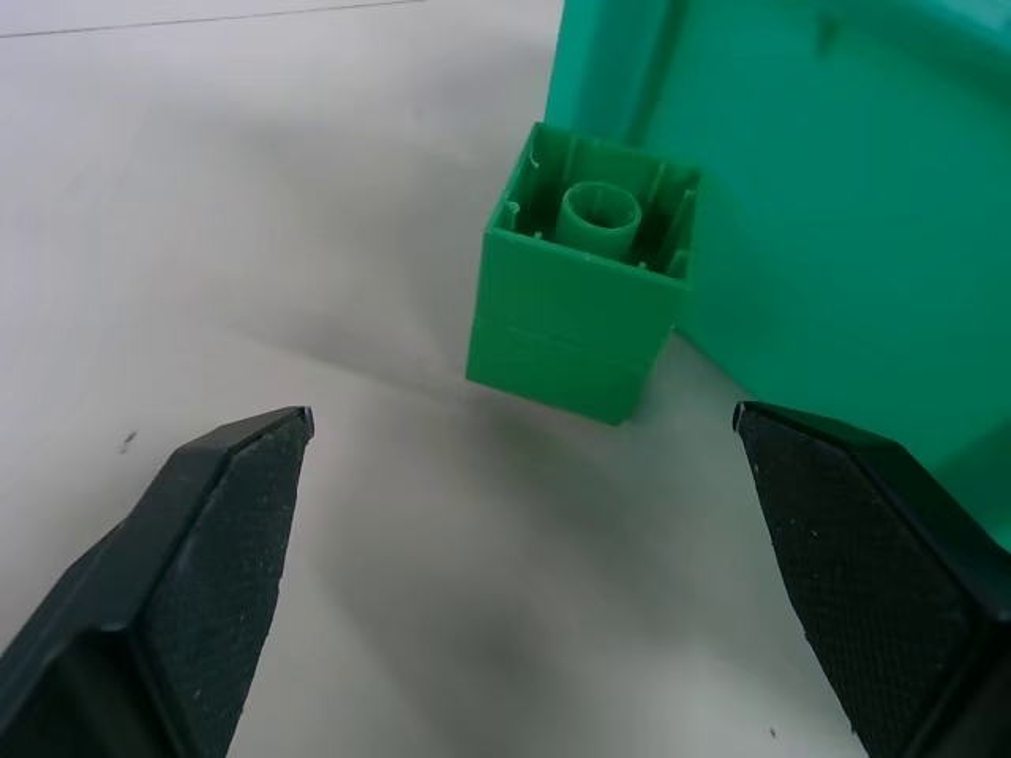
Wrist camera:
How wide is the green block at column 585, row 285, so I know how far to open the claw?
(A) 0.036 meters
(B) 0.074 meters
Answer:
(A)
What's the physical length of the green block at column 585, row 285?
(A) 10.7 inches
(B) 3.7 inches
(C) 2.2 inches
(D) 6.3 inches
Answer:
(C)
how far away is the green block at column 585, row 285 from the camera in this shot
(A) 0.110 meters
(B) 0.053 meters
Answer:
(A)
